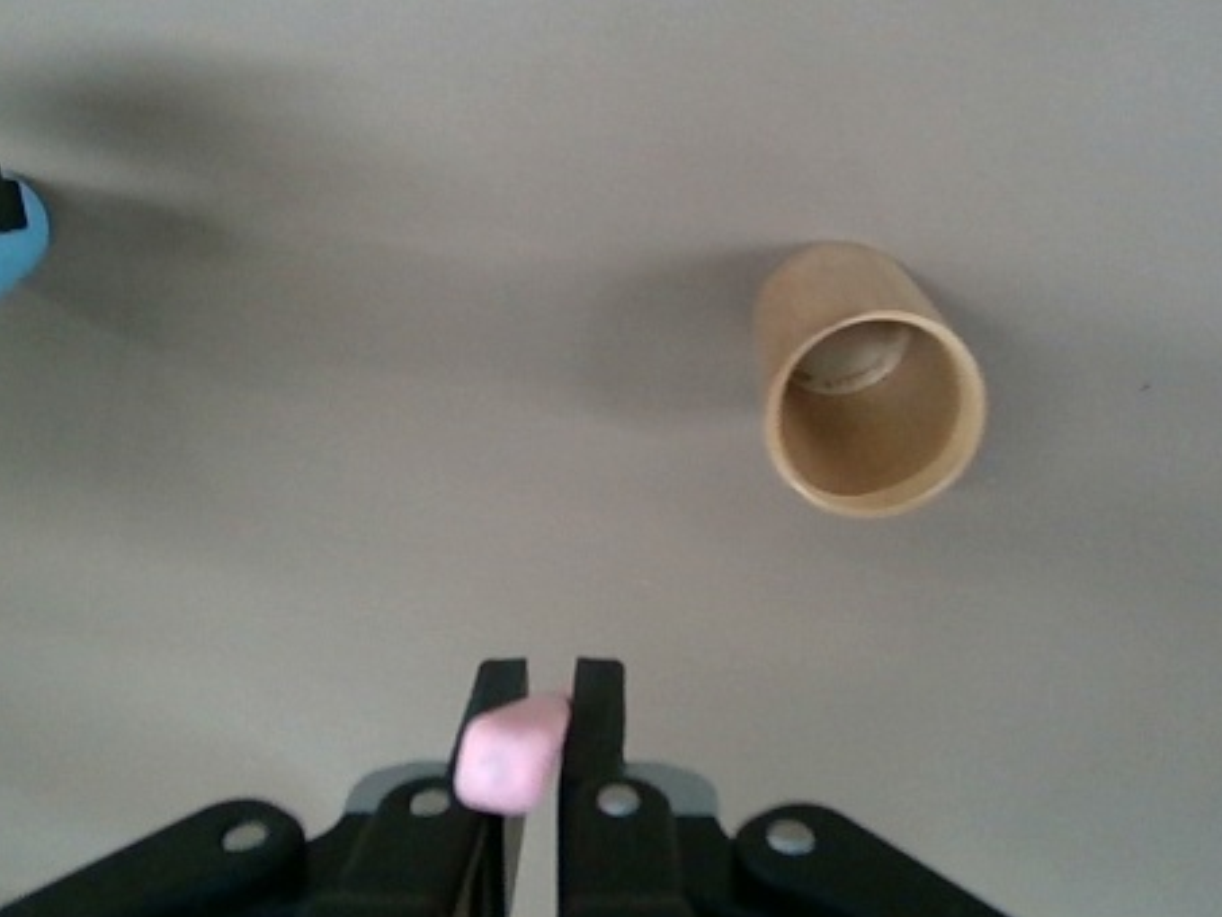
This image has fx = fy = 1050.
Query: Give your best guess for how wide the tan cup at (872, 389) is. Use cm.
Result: ~7.5 cm
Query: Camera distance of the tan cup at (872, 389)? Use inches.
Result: ~18.8 in
